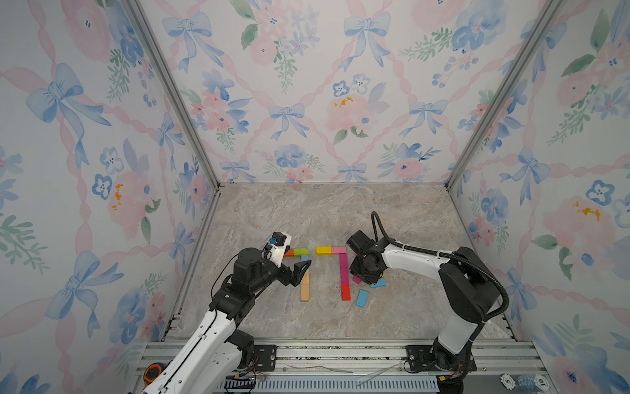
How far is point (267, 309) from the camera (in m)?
0.856
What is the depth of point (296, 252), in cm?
98.4
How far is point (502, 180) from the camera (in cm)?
92.6
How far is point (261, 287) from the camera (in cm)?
64.2
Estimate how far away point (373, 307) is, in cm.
86.4
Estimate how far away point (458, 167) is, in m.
1.175
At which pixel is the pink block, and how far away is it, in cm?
(335, 250), 99.1 cm
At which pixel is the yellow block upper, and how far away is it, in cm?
(320, 250), 98.9 cm
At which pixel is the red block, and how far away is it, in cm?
(346, 294), 88.6 cm
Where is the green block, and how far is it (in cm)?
(297, 252), 98.3 cm
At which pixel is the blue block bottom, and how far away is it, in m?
(361, 300), 0.866 m
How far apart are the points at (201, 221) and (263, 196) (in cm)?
30.8
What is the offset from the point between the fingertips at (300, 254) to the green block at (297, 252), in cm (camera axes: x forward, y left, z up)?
21.7, 2.6, -2.9
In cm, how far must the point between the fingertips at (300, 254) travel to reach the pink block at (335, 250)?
25.9
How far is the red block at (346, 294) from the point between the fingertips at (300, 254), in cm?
25.8
